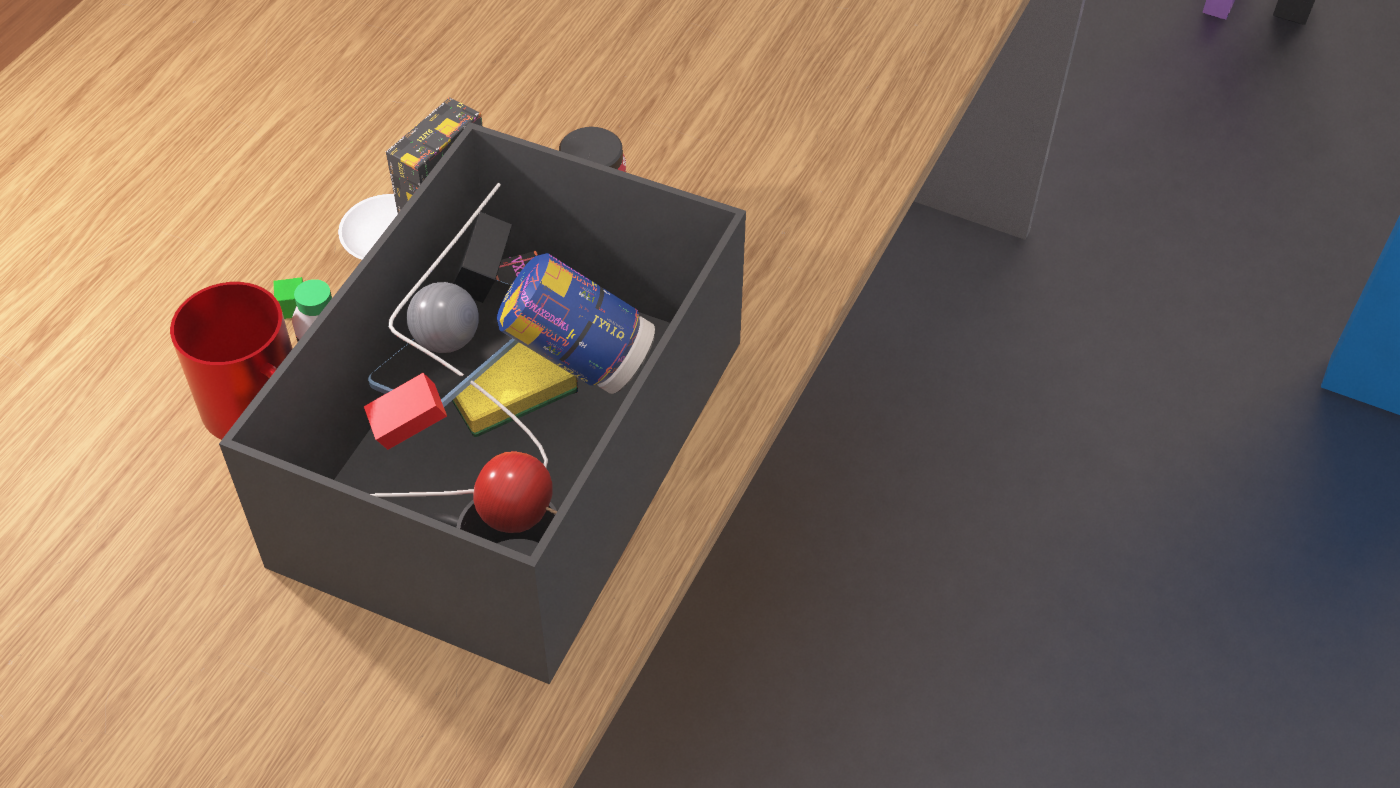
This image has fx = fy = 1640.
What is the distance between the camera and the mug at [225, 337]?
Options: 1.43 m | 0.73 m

1.43 m

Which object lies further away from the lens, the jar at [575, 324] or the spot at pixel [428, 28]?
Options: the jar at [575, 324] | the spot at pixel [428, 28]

the spot at pixel [428, 28]

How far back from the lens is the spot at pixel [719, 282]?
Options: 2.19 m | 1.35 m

1.35 m

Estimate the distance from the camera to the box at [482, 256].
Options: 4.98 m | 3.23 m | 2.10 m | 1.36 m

1.36 m

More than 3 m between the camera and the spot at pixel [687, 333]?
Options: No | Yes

No

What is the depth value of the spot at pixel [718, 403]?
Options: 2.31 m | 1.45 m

1.45 m

